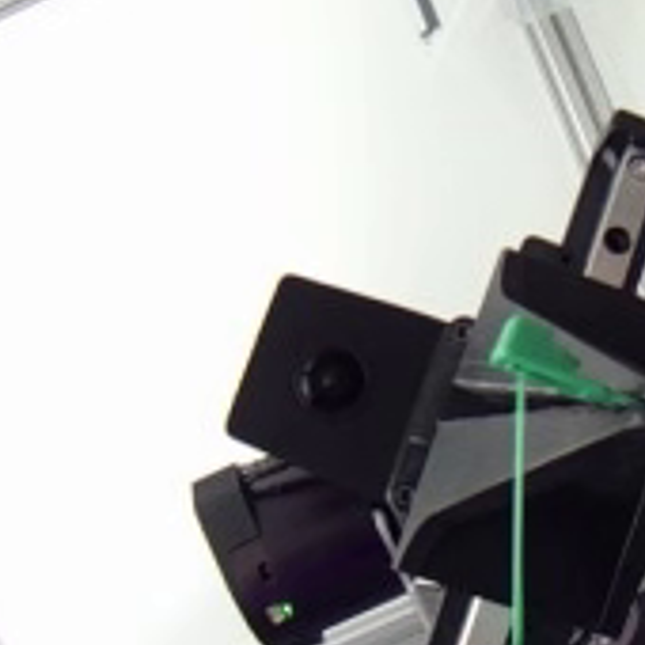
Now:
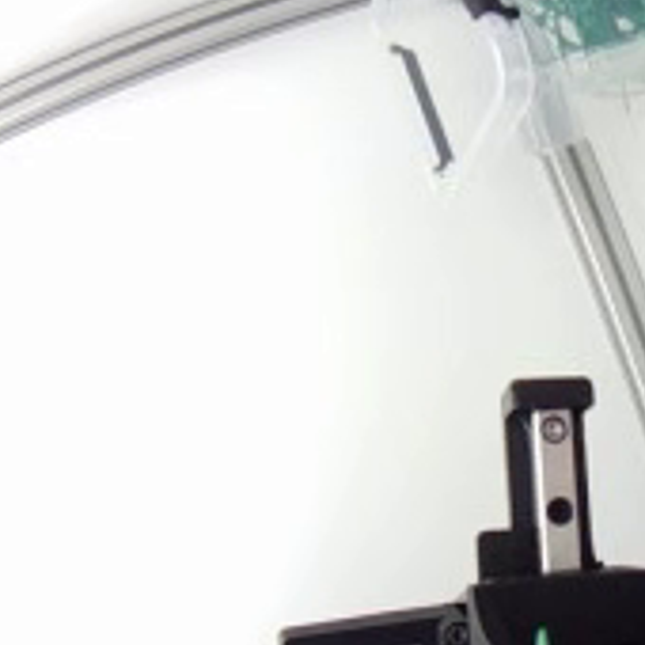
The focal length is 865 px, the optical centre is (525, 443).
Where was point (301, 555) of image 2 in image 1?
hidden
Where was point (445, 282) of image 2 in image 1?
[429, 157]
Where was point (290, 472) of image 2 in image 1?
hidden
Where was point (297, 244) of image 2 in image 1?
[278, 121]
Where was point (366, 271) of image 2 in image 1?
[348, 146]
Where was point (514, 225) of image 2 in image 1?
[498, 101]
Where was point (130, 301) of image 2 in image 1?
[107, 183]
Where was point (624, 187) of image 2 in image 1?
[611, 60]
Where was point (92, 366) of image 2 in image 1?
[69, 250]
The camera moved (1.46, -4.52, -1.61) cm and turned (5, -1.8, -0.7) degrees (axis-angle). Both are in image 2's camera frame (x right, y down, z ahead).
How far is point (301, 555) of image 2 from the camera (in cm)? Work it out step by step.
Same point in image 1: hidden, so can't triangulate
Depth by eye ≈ 78.2 cm
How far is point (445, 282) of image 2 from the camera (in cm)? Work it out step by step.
Same point in image 1: (429, 157)
Lens distortion: too large to triangulate
Depth by eye ≈ 80.7 cm
